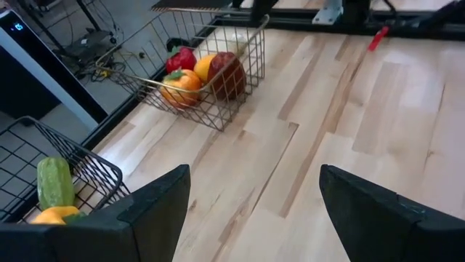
In gripper coordinates, how is the cucumber seen at (55, 188) offset from the fingertips?
296 mm left, 154 mm down and 221 mm forward to get there.
